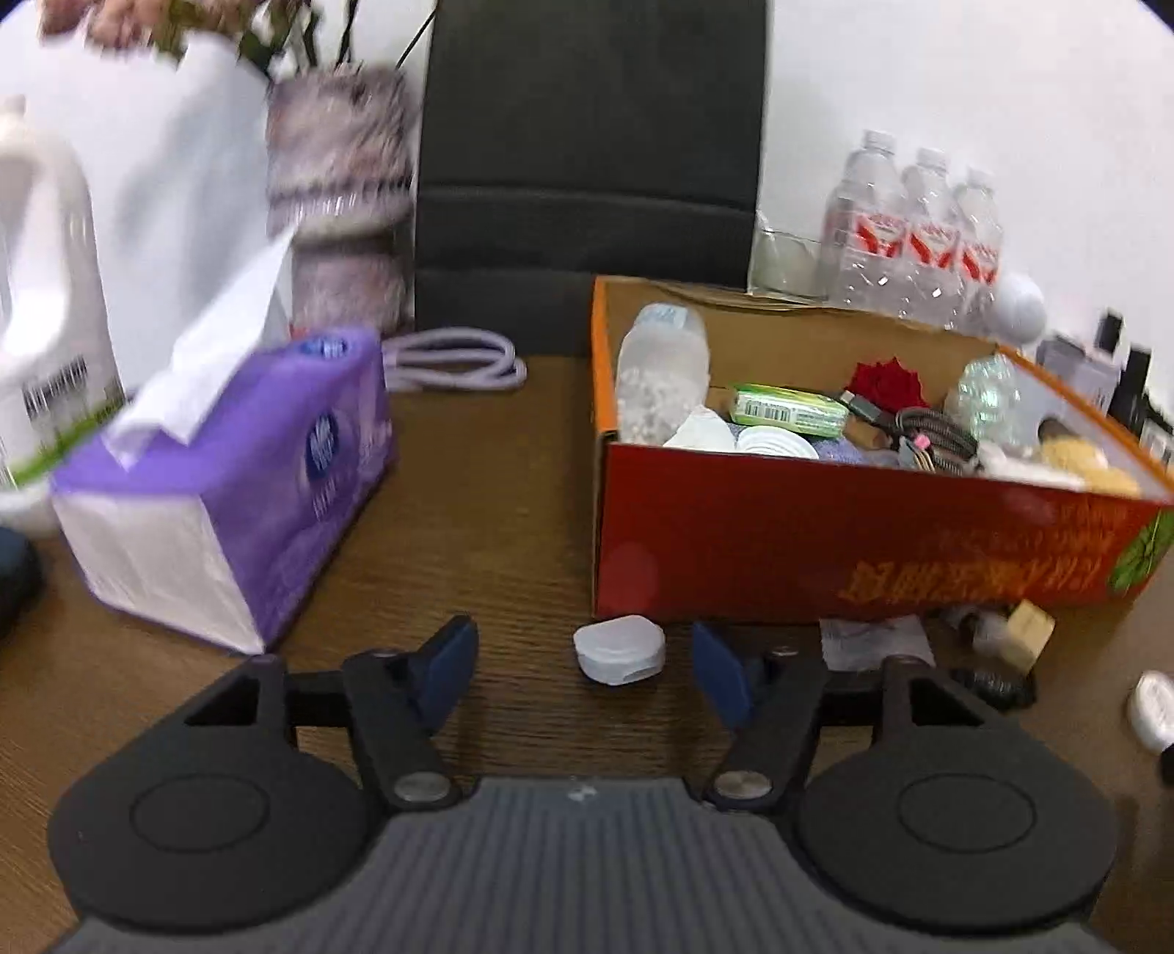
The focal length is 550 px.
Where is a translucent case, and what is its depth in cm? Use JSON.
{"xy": [621, 650], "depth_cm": 16.1}
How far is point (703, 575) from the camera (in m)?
0.173
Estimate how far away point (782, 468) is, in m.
0.147
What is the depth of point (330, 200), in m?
0.348
